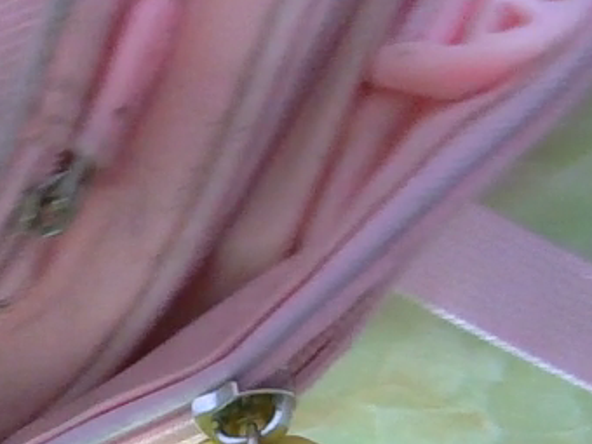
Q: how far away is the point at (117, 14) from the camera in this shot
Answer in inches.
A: about 4.1 inches
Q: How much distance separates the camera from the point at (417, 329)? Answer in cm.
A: about 16.6 centimetres
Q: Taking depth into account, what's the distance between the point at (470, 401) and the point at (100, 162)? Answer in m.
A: about 0.104 metres
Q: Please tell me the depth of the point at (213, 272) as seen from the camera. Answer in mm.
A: about 126 millimetres
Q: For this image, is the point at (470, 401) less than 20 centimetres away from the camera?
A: yes
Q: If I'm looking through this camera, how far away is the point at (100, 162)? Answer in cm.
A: about 11.2 centimetres
